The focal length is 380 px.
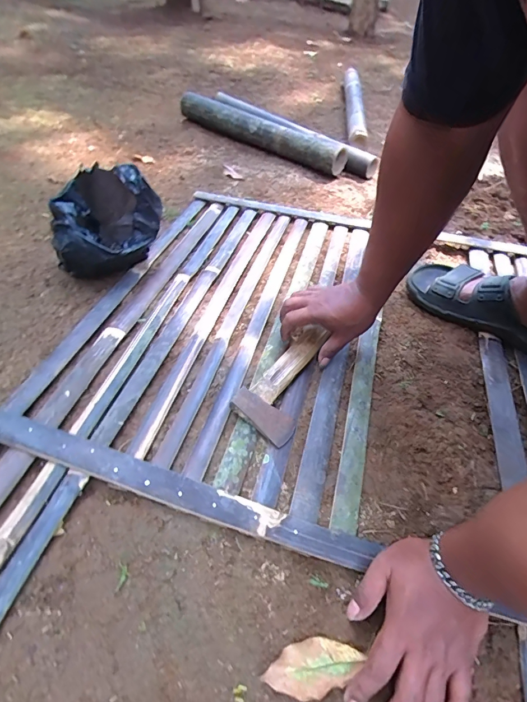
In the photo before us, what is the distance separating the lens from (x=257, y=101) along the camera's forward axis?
1.420 m

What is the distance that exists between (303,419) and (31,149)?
1.061 metres

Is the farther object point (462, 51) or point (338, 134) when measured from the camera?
point (338, 134)

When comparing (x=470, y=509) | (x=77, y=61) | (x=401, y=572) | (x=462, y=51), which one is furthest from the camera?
(x=77, y=61)

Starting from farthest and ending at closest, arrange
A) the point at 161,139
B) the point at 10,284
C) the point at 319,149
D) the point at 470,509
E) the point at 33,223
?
the point at 161,139, the point at 319,149, the point at 33,223, the point at 10,284, the point at 470,509

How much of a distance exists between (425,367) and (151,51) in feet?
6.701

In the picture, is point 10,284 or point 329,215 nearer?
point 10,284

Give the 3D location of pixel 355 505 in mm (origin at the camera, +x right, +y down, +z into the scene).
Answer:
(107, 181, 446)

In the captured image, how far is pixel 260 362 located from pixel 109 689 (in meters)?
0.390

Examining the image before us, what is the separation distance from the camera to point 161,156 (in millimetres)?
1054

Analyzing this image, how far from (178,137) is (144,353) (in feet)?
2.941

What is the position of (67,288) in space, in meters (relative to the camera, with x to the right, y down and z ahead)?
(-0.347, -0.110, 0.666)

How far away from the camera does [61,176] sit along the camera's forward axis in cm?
93.5

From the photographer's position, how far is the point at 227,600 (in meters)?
0.383

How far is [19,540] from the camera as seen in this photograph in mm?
393

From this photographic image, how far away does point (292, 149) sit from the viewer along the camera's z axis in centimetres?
106.0

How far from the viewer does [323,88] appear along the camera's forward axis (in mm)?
1579

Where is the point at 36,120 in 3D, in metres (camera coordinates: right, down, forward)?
(-0.684, -0.695, 1.129)

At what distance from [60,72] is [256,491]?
5.884ft

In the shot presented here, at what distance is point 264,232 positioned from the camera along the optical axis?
817 mm

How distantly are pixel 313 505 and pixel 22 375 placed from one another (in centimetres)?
43.8

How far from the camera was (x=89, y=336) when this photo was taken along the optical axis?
1.924ft

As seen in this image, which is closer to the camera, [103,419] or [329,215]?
[103,419]
